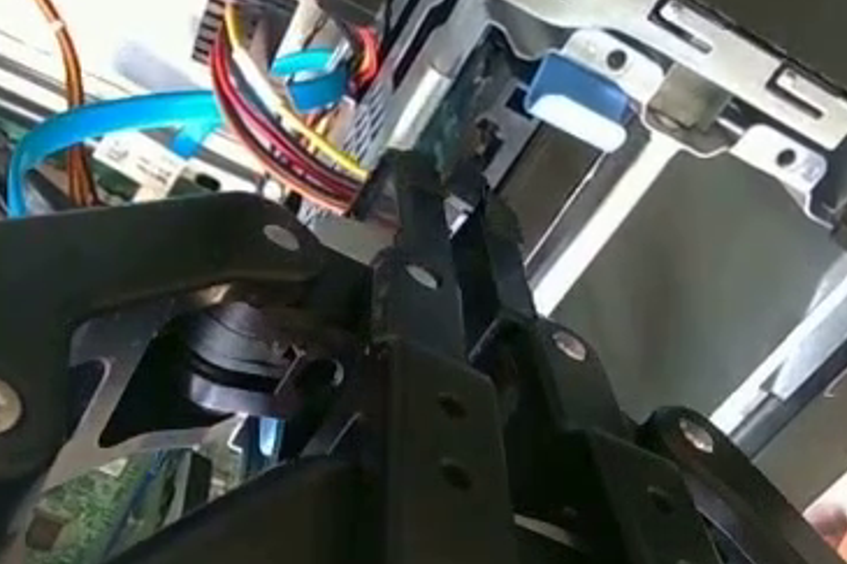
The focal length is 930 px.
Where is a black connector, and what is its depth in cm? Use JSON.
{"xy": [268, 12], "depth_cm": 16.3}
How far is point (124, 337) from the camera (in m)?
0.092
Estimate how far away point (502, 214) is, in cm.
15.4
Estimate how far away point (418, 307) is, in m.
0.116
